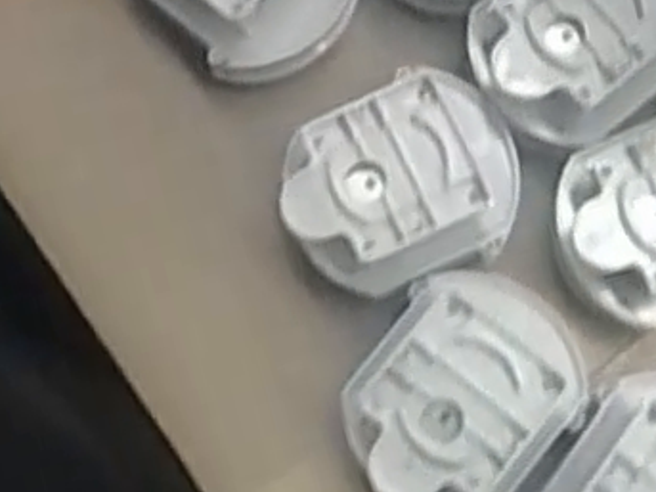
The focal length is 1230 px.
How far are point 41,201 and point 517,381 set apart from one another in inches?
6.95

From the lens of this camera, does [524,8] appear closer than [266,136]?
Yes

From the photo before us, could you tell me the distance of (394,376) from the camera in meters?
0.34

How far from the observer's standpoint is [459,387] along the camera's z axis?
0.34 m

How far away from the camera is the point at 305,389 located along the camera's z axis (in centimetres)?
39.3

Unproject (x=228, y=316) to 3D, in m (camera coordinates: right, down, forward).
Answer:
(-0.032, 0.023, 0.406)

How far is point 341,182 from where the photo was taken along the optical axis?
353 millimetres

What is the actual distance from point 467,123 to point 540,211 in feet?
0.13

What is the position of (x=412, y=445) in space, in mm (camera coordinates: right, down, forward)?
(23, 54, 336)

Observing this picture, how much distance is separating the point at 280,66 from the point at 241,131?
3.6 centimetres

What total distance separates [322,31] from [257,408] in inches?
4.77

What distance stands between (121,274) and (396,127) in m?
0.12

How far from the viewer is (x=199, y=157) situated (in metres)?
0.41

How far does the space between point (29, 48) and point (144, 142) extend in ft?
0.16

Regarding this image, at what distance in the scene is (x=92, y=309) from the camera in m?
0.41

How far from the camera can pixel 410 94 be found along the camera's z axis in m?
0.35

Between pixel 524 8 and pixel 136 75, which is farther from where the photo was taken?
pixel 136 75

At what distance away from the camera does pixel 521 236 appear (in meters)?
0.39

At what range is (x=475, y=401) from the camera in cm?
33.9

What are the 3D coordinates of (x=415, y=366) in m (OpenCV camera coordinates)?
(0.025, 0.033, 0.341)
